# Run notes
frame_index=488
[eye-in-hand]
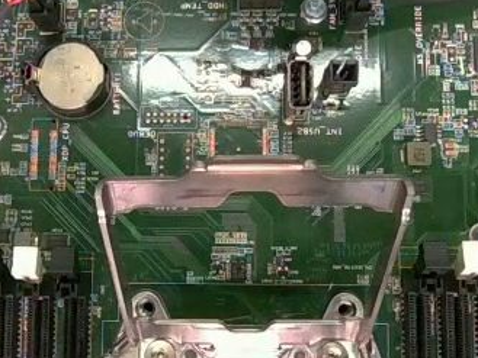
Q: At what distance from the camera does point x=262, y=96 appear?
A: Point x=262, y=96 sits about 0.171 m away.
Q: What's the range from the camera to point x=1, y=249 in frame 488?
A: That's 0.147 m.
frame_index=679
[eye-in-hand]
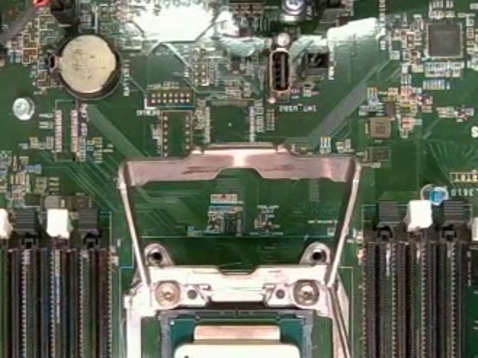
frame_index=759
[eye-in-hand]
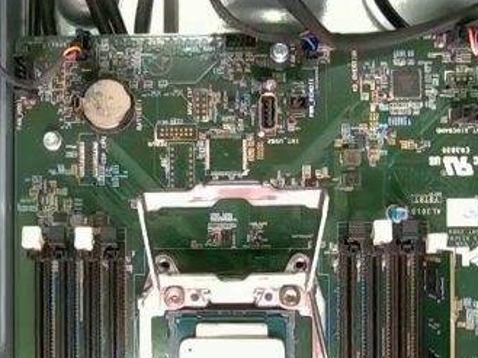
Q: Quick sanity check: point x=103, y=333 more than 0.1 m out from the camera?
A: yes
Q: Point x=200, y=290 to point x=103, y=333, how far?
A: 0.045 m
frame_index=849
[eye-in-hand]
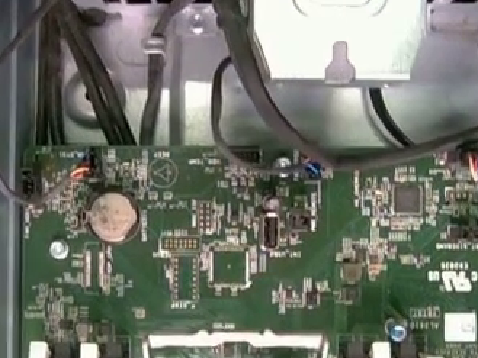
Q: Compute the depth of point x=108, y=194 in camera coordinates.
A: Roughly 0.236 m from the viewpoint.
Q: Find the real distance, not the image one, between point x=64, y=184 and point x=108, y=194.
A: It's about 0.019 m.
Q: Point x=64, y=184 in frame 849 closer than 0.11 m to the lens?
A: no
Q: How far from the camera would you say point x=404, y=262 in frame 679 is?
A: Roughly 0.196 m.
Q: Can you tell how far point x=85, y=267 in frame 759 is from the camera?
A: Approximately 0.229 m.
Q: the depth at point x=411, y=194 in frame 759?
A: About 0.240 m.
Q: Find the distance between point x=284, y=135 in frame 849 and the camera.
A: Maybe 0.193 m.
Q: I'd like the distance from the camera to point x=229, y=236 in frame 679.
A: It's 0.199 m away.
